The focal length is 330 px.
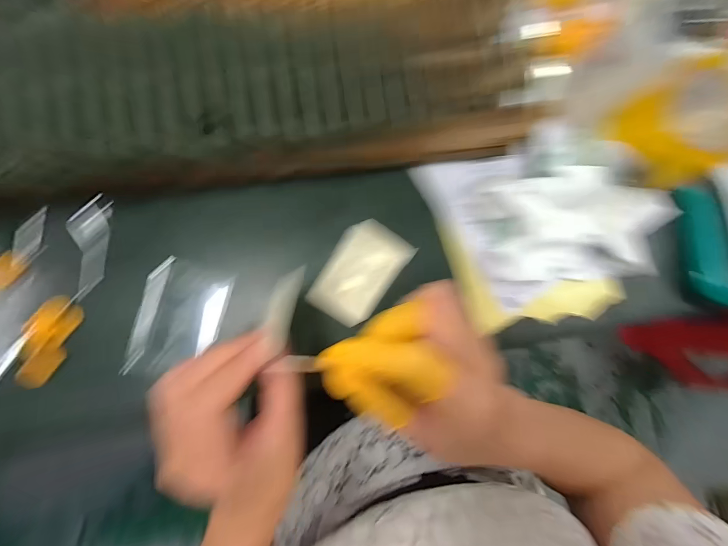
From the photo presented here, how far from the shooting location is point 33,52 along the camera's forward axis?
18.7 cm

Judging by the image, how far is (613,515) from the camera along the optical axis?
9.45 inches

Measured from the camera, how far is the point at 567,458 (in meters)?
0.247

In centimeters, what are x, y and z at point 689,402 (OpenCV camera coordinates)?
(121.7, 48.6, 122.2)

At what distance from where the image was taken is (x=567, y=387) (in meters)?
1.095

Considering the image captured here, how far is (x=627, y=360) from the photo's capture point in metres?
1.156

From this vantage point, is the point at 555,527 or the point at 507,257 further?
the point at 507,257

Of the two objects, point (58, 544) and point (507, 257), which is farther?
point (58, 544)

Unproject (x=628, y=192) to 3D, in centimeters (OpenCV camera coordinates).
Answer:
(26.9, -8.2, 33.3)

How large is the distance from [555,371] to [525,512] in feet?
3.364

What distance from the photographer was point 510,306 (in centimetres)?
31.9

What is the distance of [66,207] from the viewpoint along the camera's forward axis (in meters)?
0.288

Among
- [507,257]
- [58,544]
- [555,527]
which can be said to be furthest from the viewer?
[58,544]

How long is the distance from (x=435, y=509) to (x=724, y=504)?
155.7cm

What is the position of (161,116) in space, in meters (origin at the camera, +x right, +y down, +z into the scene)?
(-0.121, -0.093, 0.194)

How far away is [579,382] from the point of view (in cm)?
110.3

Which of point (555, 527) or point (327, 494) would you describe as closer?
point (555, 527)

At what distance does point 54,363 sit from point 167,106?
9.39 inches

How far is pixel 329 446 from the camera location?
15.54 inches

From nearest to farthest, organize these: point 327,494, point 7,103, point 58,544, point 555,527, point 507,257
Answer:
point 7,103 → point 555,527 → point 507,257 → point 327,494 → point 58,544

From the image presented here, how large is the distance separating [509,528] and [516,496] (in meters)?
0.033

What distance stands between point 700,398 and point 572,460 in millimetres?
1460

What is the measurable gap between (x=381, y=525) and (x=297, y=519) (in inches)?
6.88
